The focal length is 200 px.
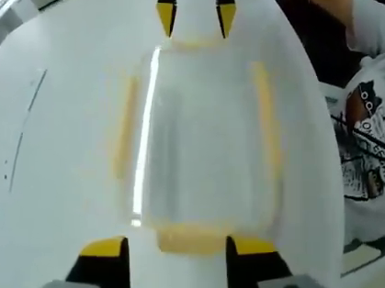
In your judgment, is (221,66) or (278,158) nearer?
(278,158)

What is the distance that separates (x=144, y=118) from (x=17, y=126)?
31.6 cm

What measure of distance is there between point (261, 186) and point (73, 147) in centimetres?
28.1

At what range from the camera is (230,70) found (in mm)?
295

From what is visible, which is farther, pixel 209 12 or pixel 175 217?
pixel 209 12

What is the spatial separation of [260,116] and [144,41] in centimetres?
26.2

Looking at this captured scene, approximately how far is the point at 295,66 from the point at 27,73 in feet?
2.098

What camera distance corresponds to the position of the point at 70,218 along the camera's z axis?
8.96 inches

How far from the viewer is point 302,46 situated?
0.314 m

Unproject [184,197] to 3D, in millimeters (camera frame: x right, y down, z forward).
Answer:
(-10, 65, 231)

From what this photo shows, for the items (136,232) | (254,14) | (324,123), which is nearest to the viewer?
(136,232)

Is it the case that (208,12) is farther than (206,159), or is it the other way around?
(208,12)

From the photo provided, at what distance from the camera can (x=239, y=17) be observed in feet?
1.152

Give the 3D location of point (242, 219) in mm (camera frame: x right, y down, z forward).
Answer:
(62, 90, 216)

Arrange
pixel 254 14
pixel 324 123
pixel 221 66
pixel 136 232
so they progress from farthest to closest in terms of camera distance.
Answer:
1. pixel 254 14
2. pixel 221 66
3. pixel 324 123
4. pixel 136 232

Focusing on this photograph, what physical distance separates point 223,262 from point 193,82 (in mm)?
257

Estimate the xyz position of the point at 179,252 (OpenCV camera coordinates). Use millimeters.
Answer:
(-13, 130, 207)

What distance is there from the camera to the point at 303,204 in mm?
215

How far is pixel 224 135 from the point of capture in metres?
0.256

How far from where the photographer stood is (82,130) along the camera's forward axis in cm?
27.8

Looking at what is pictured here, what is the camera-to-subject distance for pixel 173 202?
0.756 feet

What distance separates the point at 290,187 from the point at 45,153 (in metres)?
0.386

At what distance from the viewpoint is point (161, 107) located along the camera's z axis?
0.279 meters
